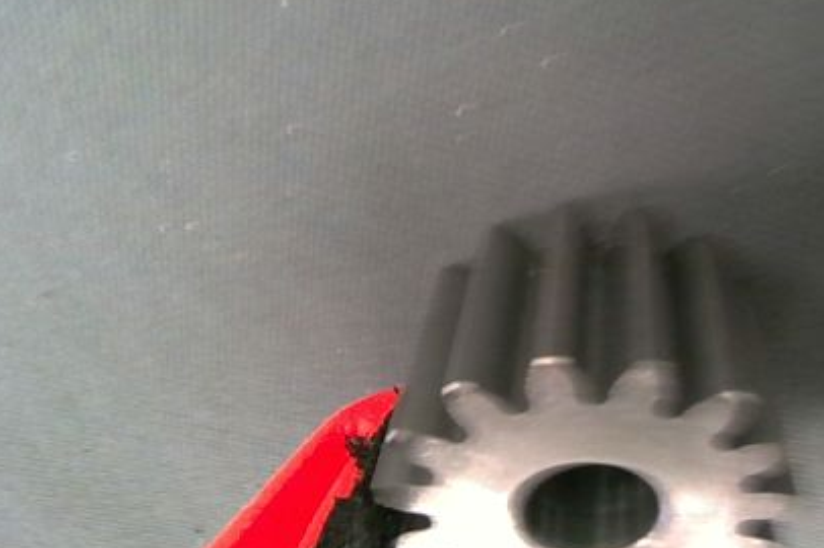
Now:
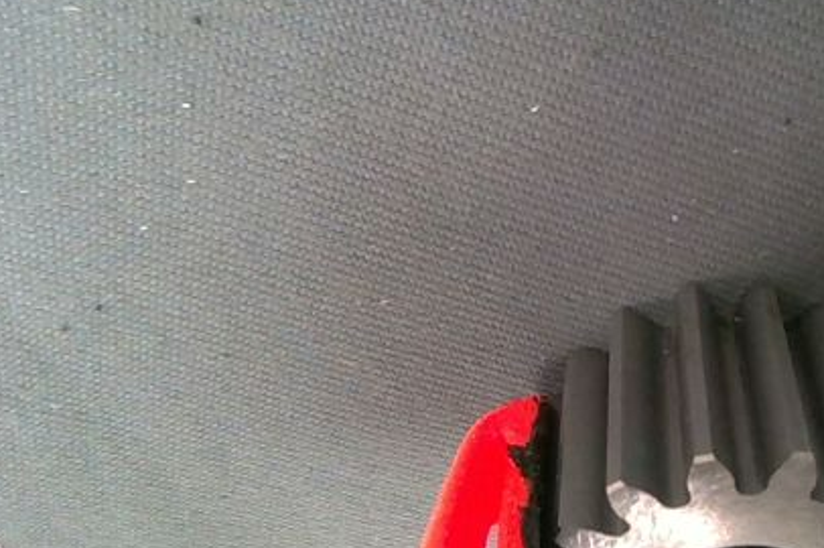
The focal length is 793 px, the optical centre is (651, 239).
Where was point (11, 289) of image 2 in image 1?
out of view
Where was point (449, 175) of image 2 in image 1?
[220, 86]
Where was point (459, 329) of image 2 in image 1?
[273, 253]
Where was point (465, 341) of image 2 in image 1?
[282, 266]
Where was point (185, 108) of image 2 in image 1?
out of view
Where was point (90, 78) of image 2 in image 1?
out of view
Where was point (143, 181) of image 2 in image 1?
out of view
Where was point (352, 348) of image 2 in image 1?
[172, 280]
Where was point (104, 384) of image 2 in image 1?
out of view
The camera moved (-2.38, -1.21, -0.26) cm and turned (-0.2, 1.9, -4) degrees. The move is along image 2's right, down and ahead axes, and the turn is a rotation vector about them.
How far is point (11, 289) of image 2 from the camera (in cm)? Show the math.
Same point in image 1: out of view, so can't triangulate
Estimated depth ≈ 8.5 cm
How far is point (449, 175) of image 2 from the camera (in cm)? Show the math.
Same point in image 1: (220, 86)
Lens distortion: small
With the camera's turn undone = (220, 86) rotated by (0.2, -1.9, 4) degrees = (197, 49)
Disparity in x = 197 - 449 = -252 px
Pixels from centre = 197 - 651 = -454 px
Depth = (focal length · move right - pixels from centre · move ahead) / disparity = (793 · (-2.38) - (-454) · (-0.26)) / (-252) = (-1887.34 - 118.04) / (-252) = -2005.38 / (-252) = 8.0 cm
